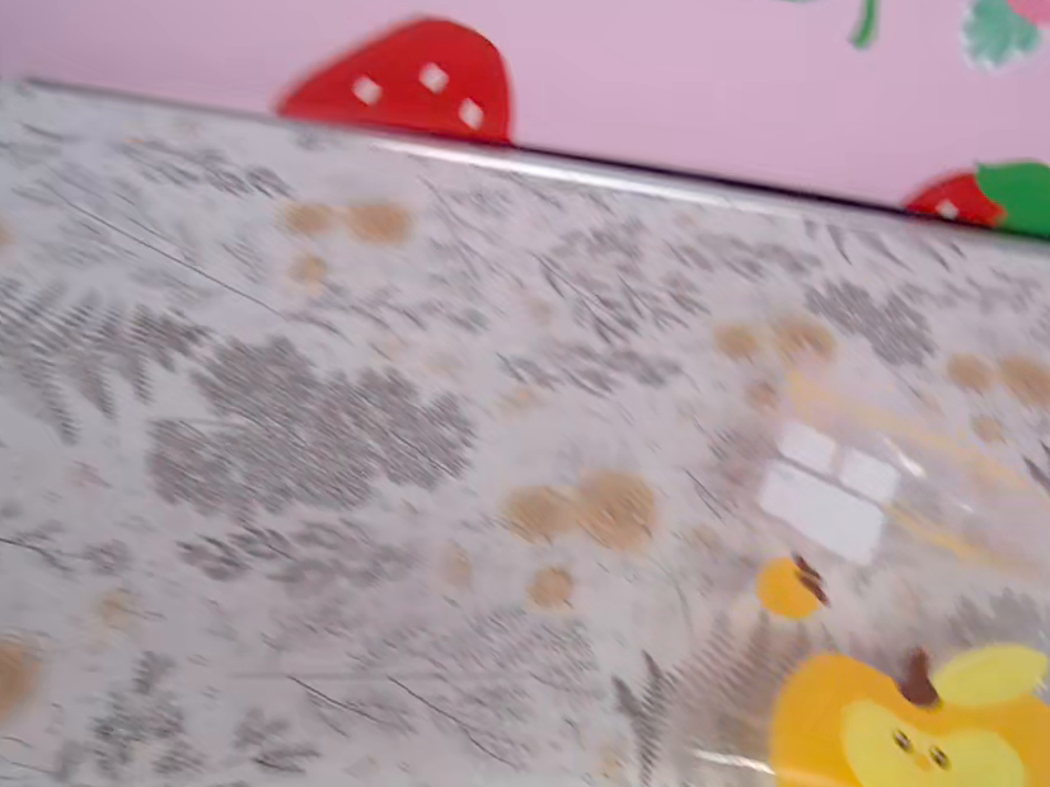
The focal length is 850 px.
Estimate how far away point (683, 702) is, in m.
0.375
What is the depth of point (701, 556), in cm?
41.3
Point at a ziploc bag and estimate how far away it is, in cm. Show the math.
Position in the image: (875, 735)
Edges: (708, 651), (1041, 683)
Apparent span = √((1041 - 708)² + (683 - 651)²) = 335 px
True span ≈ 14.4 cm
Depth = focal length · true span / apparent span = 850 · 14.4 / 335 = 36.5 cm
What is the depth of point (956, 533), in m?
0.445
